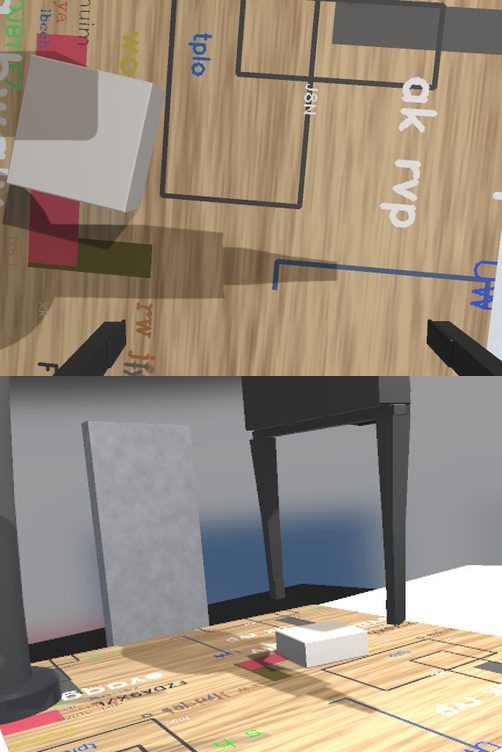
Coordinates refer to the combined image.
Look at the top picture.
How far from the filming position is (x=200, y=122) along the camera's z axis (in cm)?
19.4

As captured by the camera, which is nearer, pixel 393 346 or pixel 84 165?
pixel 84 165

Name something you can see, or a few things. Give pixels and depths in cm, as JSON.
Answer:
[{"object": "box", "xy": [85, 134], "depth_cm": 17.4}]

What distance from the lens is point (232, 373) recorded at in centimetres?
20.2

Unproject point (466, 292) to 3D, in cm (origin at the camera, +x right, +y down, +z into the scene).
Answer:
(11.4, 5.5, 19.4)

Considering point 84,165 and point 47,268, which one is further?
point 47,268

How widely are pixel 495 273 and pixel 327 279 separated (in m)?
0.087

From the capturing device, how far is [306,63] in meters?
0.190

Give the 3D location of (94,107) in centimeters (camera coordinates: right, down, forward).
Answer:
(-7.4, -3.8, 17.3)

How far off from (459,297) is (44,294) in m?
0.226

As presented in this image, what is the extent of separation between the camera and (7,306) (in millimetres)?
206

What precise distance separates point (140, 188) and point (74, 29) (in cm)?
9.2

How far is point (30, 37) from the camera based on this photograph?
7.70 inches

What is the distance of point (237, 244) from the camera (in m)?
0.198

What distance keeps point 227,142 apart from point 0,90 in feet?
0.414

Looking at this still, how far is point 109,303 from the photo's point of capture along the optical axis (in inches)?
7.99

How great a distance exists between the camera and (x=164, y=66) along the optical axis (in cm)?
19.3
